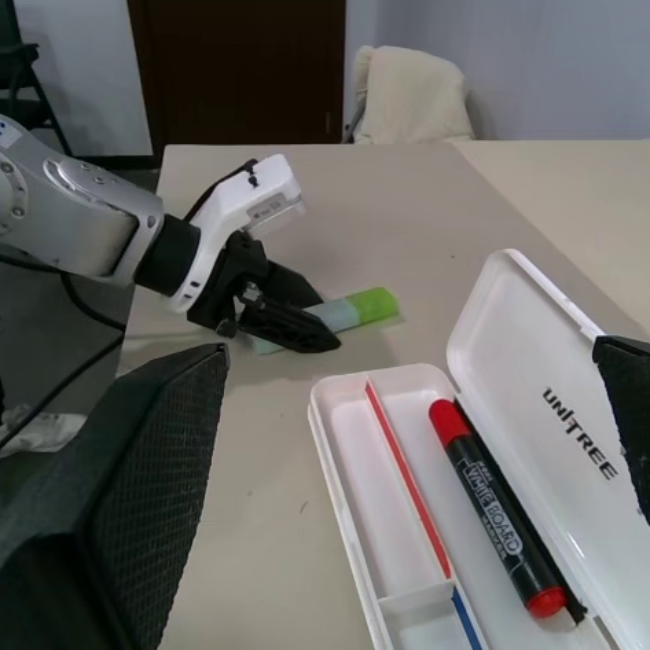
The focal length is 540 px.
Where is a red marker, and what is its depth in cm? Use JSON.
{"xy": [535, 581], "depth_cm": 24.0}
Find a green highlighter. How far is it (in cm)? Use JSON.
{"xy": [373, 305], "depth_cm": 41.2}
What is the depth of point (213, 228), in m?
0.327
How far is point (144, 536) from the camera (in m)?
0.065
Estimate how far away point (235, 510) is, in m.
0.278
